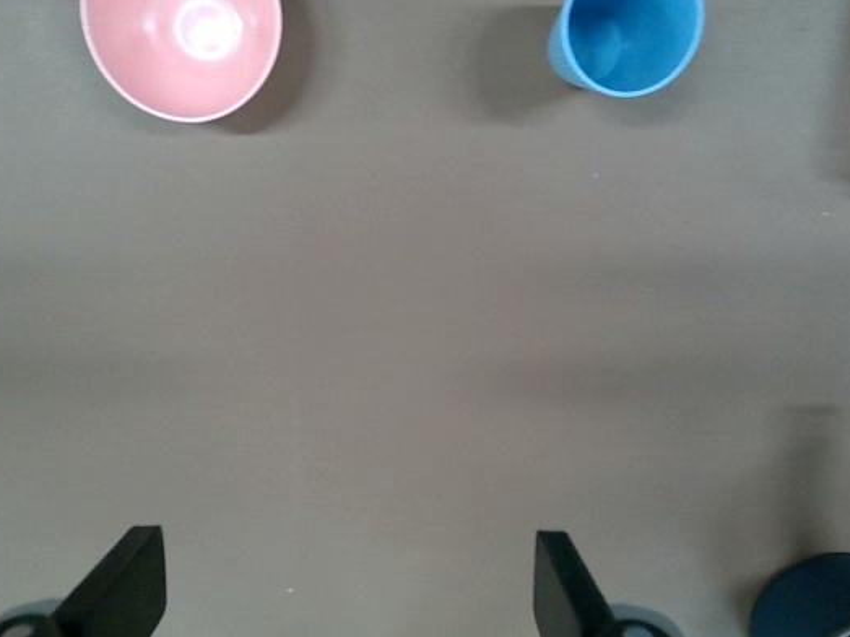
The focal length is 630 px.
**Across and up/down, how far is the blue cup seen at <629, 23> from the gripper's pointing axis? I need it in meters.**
right: 0.179 meters; up: 0.233 meters

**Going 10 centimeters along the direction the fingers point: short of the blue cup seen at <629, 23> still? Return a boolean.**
true

